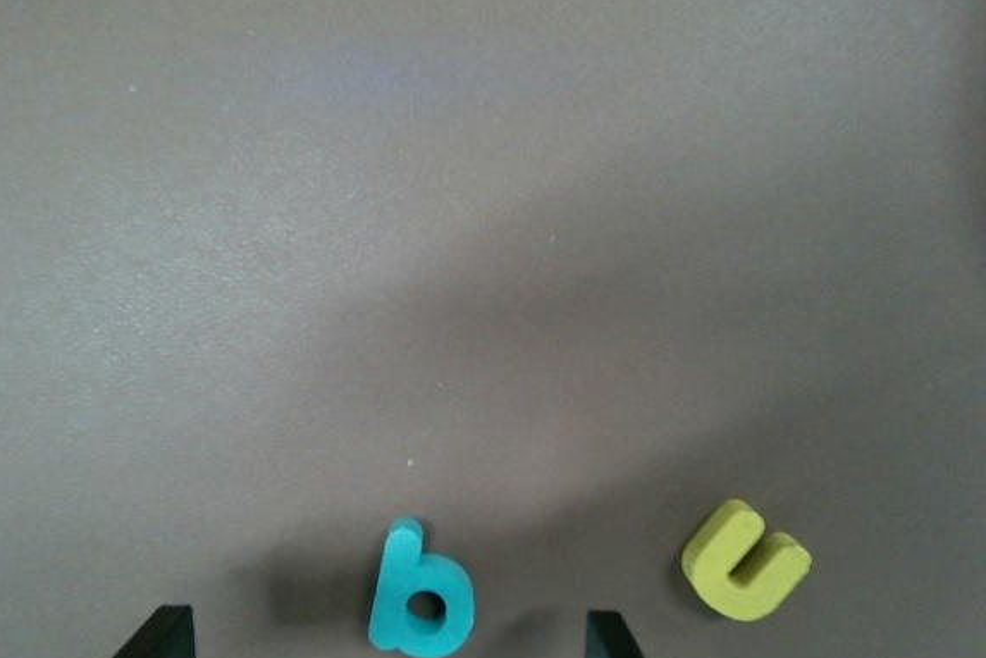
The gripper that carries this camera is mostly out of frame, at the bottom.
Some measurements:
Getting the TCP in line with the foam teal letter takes 4 mm to the right and 15 mm up.
